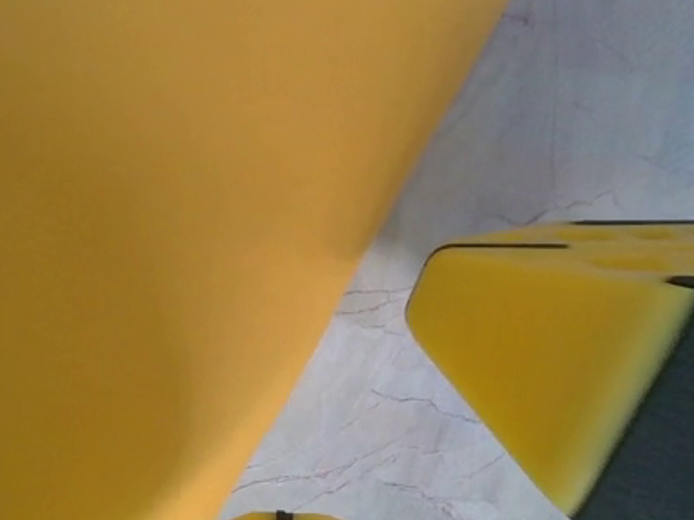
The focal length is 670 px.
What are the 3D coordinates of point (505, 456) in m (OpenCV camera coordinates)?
(0.052, 0.065, 0.225)

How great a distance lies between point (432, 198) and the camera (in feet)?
0.490

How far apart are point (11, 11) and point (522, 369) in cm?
7.8

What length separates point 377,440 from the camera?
6.46 inches

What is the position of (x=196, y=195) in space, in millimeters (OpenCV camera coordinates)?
(-21, -9, 93)

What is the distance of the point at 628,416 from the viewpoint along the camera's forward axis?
90 millimetres

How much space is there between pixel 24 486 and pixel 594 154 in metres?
0.174

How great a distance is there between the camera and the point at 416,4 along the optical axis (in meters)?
0.120

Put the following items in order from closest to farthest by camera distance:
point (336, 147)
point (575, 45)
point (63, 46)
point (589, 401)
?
point (63, 46)
point (589, 401)
point (336, 147)
point (575, 45)

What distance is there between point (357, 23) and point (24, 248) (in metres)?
0.063

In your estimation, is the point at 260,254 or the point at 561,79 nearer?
the point at 260,254

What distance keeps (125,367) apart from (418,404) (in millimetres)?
98

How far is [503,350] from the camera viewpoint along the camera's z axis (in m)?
0.100

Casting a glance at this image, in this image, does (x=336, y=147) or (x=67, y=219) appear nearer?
(x=67, y=219)

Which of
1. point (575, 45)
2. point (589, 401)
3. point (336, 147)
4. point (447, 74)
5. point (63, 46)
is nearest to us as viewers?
point (63, 46)

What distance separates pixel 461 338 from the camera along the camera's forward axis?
0.105m

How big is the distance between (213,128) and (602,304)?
57 mm

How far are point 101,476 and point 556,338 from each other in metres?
0.068

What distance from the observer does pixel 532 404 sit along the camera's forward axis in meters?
0.096

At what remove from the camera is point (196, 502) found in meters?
0.115

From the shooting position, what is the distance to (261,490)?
13.7cm

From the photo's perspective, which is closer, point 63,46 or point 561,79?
point 63,46

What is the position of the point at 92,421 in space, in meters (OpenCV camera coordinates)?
(-0.036, 0.023, 0.090)
